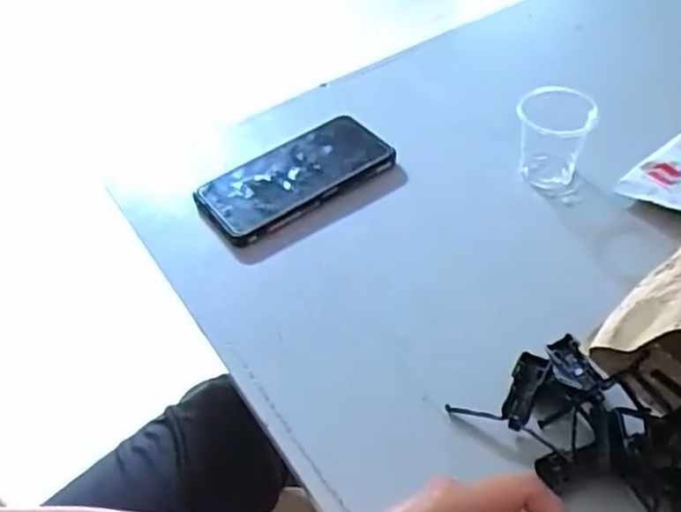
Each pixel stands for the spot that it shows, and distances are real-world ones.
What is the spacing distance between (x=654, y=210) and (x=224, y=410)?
0.395 m

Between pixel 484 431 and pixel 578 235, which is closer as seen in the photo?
pixel 484 431

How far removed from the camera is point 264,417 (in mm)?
445

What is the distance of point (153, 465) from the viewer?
55.7cm

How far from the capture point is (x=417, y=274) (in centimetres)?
55.3

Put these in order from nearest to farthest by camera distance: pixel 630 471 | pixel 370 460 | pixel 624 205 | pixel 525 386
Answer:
pixel 630 471, pixel 525 386, pixel 370 460, pixel 624 205

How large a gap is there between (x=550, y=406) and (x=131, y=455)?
344 mm

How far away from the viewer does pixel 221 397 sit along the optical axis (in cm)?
58.8

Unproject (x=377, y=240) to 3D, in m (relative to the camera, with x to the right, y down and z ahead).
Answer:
(0.030, -0.013, 0.557)

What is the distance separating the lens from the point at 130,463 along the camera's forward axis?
55.9 cm

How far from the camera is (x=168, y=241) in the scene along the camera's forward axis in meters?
0.571

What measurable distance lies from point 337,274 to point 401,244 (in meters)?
0.060

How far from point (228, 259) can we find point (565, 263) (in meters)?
0.272

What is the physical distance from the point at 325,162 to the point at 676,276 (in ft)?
0.992

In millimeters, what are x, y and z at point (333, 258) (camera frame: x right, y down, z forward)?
(-5, 2, 547)

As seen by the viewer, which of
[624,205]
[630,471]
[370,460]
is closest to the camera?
[630,471]

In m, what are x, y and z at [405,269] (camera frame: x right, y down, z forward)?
(0.053, 0.011, 0.551)

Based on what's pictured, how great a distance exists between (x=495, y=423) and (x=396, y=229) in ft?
0.640

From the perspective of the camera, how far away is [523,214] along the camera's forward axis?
1.863 feet

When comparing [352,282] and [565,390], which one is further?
[352,282]

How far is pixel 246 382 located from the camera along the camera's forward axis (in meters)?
0.463

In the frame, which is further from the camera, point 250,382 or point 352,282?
point 352,282

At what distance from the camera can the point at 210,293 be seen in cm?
52.8
